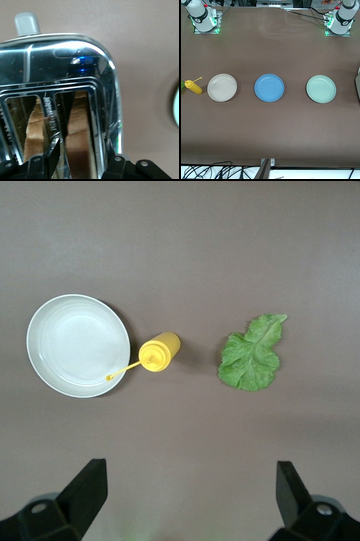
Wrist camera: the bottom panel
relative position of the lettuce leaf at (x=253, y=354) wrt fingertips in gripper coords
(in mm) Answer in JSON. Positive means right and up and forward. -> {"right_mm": 91, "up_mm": 30, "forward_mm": 399}
